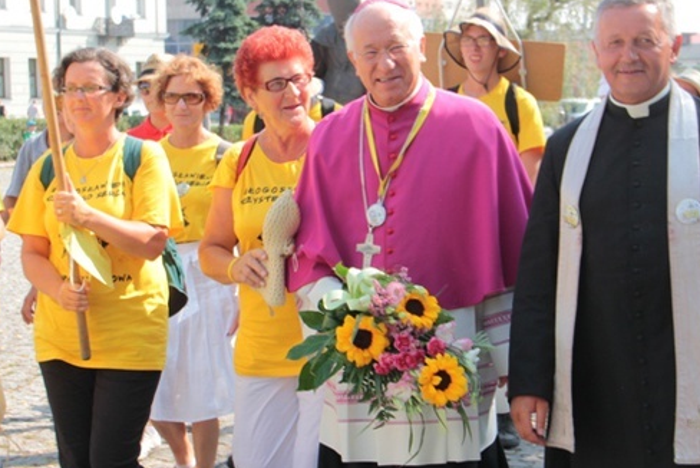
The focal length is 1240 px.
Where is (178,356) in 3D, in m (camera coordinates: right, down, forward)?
(-0.91, 0.65, 6.56)

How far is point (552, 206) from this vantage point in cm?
388

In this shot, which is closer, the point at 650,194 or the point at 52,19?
the point at 650,194

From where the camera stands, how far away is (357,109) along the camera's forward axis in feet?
14.4

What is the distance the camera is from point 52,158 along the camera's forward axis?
4.78m

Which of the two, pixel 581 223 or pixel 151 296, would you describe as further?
pixel 151 296

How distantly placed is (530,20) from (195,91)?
37.8 m

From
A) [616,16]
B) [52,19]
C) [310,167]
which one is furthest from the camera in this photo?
[52,19]

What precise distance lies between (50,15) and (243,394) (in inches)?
2250

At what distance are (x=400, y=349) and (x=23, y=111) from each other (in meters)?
54.1

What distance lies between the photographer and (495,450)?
14.1ft

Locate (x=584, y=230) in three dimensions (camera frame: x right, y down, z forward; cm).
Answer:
(72, -1, 381)

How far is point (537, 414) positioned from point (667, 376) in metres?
0.42

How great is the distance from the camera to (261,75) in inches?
195

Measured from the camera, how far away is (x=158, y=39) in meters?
64.2

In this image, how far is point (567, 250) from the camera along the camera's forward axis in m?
3.82

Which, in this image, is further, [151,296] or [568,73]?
[568,73]

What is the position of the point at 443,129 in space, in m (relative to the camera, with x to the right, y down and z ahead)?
(0.31, -0.35, 4.16)

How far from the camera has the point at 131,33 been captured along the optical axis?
61.6m

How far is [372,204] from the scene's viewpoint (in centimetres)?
419

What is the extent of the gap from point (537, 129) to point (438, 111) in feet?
10.1

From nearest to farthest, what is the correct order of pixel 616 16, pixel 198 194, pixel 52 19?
1. pixel 616 16
2. pixel 198 194
3. pixel 52 19

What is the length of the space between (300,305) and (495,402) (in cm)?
77
